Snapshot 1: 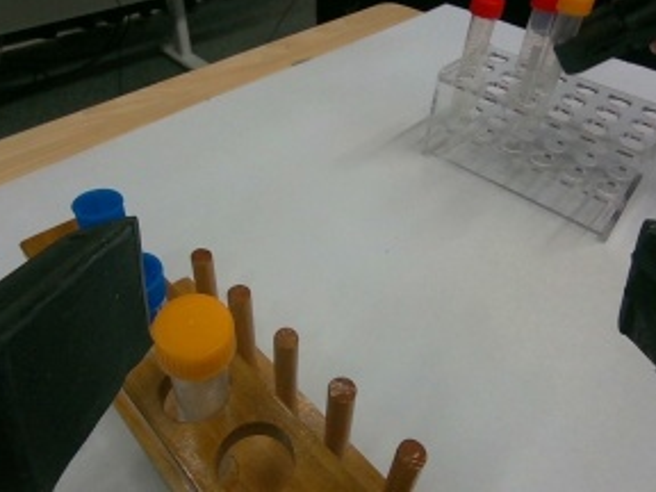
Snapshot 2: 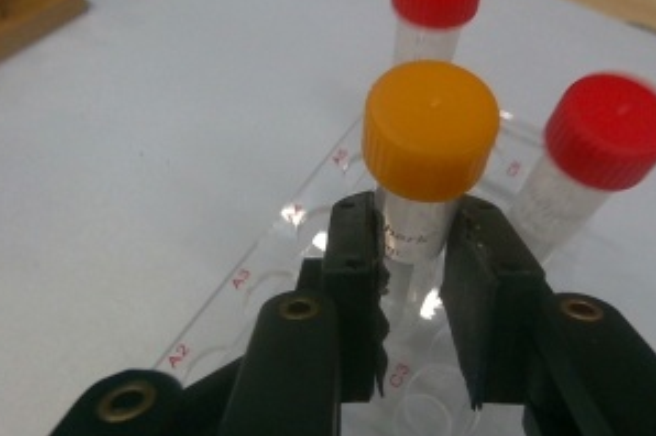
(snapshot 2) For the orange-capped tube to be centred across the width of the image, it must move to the left.
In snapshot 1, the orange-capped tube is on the left.
